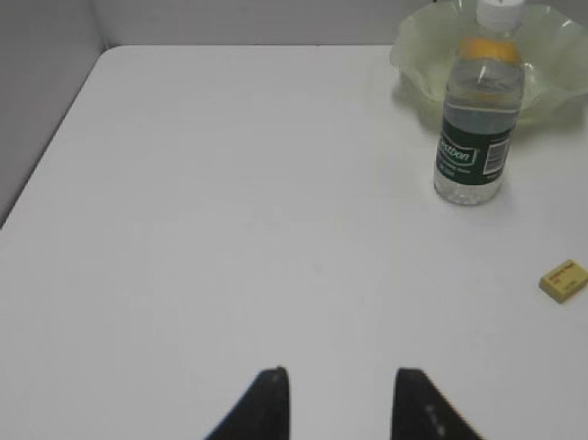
Q: teleop check: sideways distance from claw to the yellow eraser at (x=567, y=278)? I need it in cm.
A: 17.6 cm right.
Q: What is the depth value of the yellow eraser at (x=567, y=278)? I need it in cm.
A: 43.1 cm.
